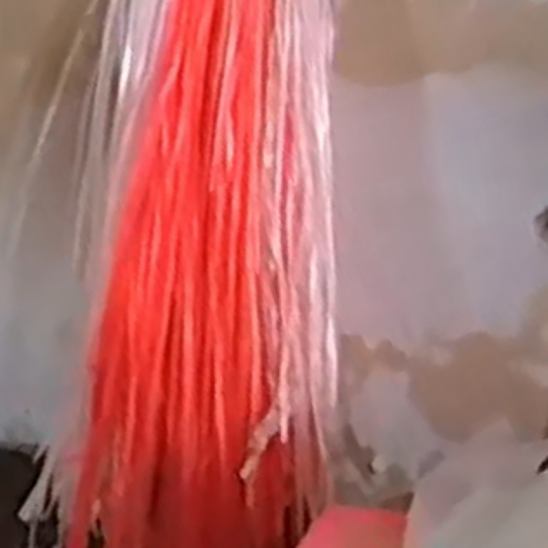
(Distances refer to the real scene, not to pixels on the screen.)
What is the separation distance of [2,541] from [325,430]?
0.44 m

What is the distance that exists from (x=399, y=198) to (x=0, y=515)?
591 millimetres

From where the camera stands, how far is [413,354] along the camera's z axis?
1.22 meters

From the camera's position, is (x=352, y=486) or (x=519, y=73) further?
(x=352, y=486)

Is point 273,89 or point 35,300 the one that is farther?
point 35,300

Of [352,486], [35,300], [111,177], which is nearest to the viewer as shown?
[111,177]

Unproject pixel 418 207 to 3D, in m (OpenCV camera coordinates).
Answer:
(0.143, -0.066, 1.210)

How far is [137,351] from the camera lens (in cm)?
117.3

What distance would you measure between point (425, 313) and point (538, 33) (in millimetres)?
297

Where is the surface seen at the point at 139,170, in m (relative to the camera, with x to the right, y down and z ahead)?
(-0.128, -0.098, 1.158)

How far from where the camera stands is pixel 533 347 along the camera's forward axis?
3.913 ft

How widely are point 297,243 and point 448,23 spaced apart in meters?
0.27

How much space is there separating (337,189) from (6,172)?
42.3cm

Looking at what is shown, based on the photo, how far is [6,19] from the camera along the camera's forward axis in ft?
4.52

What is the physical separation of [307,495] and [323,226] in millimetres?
261

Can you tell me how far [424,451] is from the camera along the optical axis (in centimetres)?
123.8

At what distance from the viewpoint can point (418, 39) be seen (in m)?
1.22

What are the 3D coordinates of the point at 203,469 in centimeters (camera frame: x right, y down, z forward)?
(-6.7, 18.6, 118.8)

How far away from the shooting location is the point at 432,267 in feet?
4.02

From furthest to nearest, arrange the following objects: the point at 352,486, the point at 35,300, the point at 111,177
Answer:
the point at 35,300 → the point at 352,486 → the point at 111,177

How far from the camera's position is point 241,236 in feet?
3.85

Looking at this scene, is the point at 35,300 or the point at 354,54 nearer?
the point at 354,54

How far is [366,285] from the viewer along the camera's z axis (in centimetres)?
124.6
